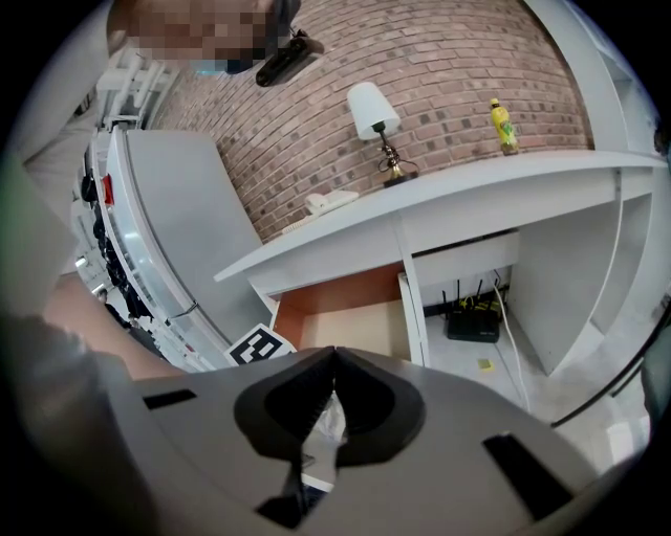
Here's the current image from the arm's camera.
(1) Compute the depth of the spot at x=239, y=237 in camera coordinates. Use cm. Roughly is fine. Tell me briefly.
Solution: Measured from the camera, the spot at x=239, y=237 is 72 centimeters away.
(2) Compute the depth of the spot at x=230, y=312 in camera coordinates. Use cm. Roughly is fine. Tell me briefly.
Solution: Measured from the camera, the spot at x=230, y=312 is 59 centimeters away.
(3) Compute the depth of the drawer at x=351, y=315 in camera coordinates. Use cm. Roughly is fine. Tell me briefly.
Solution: Measured from the camera, the drawer at x=351, y=315 is 37 centimeters away.
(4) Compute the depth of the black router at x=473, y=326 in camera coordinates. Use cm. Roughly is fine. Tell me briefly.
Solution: Measured from the camera, the black router at x=473, y=326 is 62 centimeters away.
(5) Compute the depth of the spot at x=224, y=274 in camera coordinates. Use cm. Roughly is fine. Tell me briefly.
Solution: Measured from the camera, the spot at x=224, y=274 is 25 centimeters away.
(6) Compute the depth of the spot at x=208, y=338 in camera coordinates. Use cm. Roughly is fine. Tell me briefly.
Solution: Measured from the camera, the spot at x=208, y=338 is 48 centimeters away.
